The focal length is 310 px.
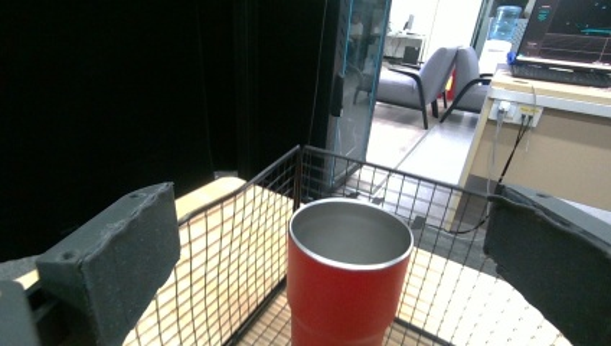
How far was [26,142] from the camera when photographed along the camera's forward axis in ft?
2.762

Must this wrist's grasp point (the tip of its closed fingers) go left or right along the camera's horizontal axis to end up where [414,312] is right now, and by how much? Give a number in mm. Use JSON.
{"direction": "right", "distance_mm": 100}

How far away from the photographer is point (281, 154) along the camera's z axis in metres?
1.408

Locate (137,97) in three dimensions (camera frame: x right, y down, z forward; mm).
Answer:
(-564, -259, 1055)

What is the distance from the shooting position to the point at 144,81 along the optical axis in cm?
106.0

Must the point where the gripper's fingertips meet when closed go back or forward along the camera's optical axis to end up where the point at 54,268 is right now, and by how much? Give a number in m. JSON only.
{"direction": "back", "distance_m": 0.058}

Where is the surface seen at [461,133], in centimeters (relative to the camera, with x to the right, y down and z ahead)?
(147.0, -37.7, 290.1)

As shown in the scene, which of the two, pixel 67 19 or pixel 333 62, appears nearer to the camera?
pixel 67 19

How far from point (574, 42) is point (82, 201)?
6.804 ft

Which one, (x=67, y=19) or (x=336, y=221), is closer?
(x=336, y=221)

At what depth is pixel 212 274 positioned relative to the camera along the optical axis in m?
0.359

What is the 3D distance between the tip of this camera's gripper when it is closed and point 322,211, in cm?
13.7

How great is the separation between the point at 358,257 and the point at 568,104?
1324 millimetres

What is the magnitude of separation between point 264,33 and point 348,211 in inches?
46.22

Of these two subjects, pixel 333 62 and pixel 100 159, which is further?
pixel 333 62

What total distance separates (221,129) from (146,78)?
1.329 feet

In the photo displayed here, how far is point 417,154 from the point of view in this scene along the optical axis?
2.386 metres

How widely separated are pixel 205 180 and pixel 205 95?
1.251 ft

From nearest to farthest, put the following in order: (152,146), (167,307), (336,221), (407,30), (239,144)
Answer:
(336,221) → (167,307) → (152,146) → (239,144) → (407,30)

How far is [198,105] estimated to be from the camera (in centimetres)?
126.6

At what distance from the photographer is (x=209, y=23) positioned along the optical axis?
3.922ft

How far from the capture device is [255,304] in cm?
32.5

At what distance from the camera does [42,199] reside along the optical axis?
3.006ft

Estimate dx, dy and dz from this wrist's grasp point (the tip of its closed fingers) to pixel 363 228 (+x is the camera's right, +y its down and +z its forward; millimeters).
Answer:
(39, 35, 137)

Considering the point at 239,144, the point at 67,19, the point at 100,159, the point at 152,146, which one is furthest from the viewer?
the point at 239,144

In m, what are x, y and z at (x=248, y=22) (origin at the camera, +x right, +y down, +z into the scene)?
(-0.219, -0.598, 1.230)

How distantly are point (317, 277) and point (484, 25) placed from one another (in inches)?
182.31
